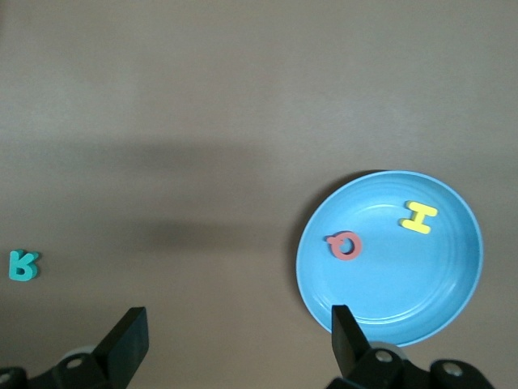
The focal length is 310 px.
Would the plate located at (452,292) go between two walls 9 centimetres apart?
no
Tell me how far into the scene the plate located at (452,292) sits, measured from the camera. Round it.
That's 13 inches.
